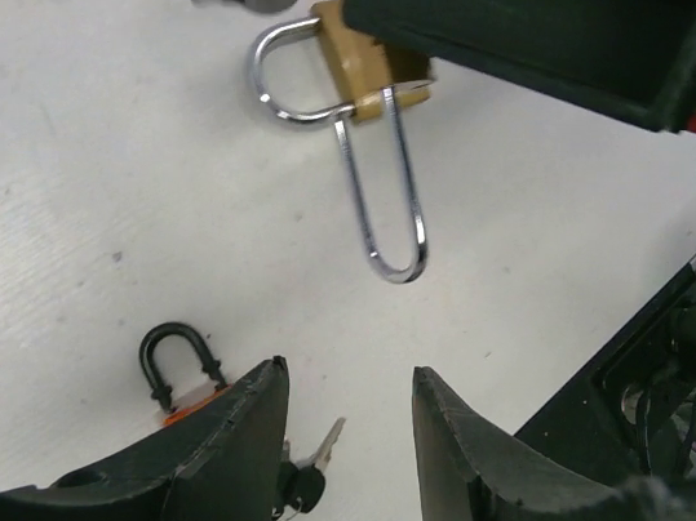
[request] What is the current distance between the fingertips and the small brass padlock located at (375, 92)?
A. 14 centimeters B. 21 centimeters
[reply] B
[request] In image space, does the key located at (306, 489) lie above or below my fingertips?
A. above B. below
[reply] B
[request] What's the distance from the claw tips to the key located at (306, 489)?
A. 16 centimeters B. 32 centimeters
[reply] A
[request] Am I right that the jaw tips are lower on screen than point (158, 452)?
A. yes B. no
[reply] B
